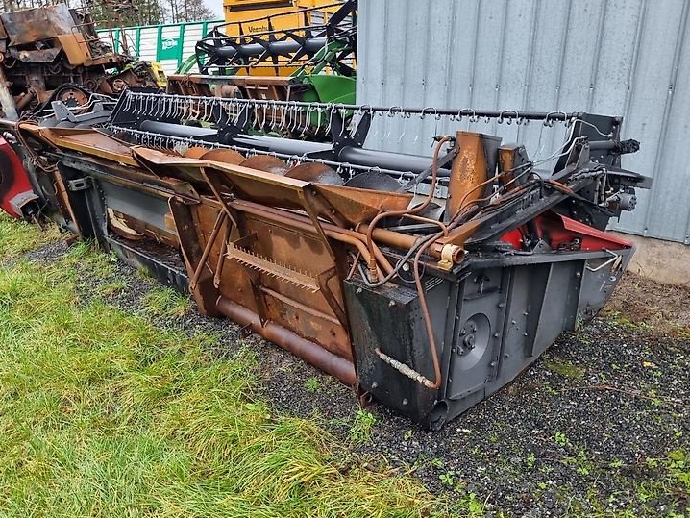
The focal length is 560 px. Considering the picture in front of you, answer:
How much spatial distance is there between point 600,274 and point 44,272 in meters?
3.73

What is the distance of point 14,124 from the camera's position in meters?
4.09

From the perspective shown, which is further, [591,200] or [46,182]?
[46,182]

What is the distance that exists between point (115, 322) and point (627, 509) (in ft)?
8.95

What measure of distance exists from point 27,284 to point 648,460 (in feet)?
12.3

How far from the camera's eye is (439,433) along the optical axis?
2308mm

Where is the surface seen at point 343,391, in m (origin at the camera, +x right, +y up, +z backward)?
(-0.01, -0.61, -2.61)

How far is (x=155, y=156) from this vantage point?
2667 mm

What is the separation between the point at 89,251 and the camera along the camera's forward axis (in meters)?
4.41

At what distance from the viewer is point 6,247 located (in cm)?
478

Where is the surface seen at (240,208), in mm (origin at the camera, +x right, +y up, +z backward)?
(-463, 226, -2481)

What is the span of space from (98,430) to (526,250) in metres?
1.95

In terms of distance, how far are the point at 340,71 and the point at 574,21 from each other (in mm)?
3688

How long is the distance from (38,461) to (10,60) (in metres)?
11.7

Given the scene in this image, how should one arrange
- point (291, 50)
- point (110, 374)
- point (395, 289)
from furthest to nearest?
1. point (291, 50)
2. point (110, 374)
3. point (395, 289)

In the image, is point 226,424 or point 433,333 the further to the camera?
point 226,424

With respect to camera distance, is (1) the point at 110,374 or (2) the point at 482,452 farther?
(1) the point at 110,374

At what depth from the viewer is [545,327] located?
2588 mm

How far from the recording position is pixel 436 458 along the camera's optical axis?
7.15 feet

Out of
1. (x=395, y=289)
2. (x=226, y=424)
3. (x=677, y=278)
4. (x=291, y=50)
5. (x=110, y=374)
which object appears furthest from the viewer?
(x=291, y=50)

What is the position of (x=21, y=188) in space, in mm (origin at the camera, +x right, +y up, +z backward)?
(-2997, 650, -5123)

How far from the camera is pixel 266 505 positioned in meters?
1.94

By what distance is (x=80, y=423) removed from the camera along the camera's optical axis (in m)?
2.40
